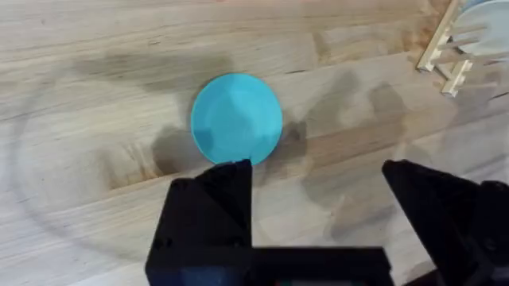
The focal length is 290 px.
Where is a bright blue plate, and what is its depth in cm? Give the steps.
Position in the image: (237, 119)
Edges: (190, 119), (282, 119)
Apparent span = 282 − 190 = 92 px
Actual span ≈ 11.5 cm
Distance = focal length × actual span ÷ apparent span = 290 × 11.5 ÷ 92 = 36.2 cm
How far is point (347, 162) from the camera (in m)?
0.42
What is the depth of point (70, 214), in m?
0.31
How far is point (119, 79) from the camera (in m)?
0.31
